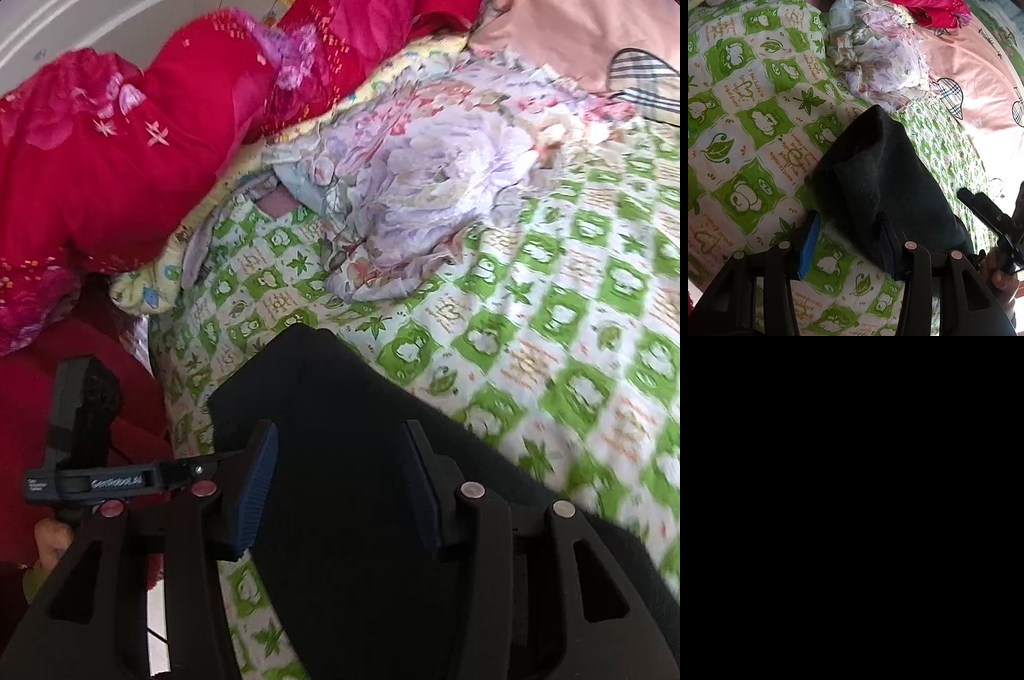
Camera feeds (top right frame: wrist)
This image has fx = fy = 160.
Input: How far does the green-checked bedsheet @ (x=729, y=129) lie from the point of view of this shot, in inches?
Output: 3.5 in
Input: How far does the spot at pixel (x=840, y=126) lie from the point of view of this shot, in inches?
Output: 6.5 in
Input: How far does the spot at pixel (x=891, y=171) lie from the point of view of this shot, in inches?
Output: 5.8 in
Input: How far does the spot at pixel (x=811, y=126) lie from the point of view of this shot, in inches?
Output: 5.6 in
